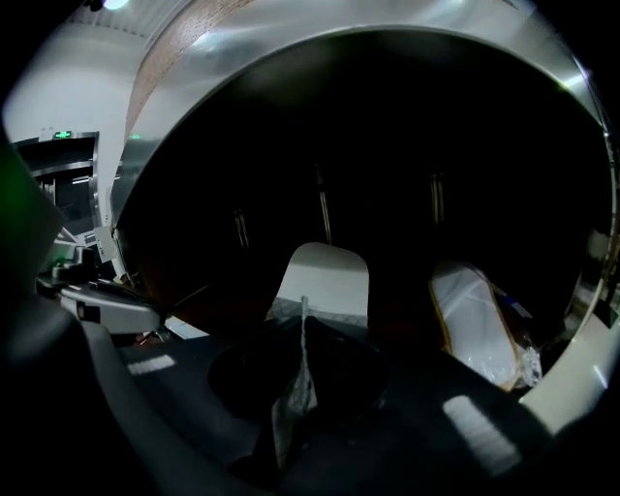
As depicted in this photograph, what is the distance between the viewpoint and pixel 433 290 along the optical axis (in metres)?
0.178

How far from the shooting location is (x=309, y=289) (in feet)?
0.491

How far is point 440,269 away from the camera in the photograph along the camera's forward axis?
0.678ft

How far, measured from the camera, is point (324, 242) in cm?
49.1
